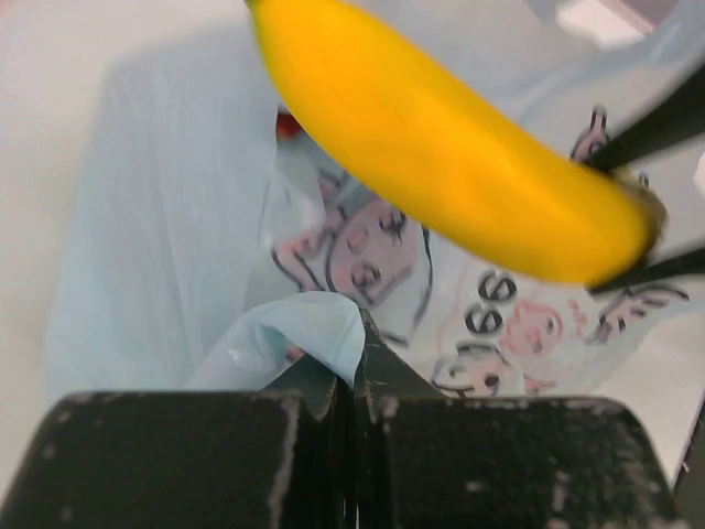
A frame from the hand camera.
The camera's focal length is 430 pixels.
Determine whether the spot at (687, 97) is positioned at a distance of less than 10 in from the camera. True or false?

true

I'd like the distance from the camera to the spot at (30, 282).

316 mm, roughly.

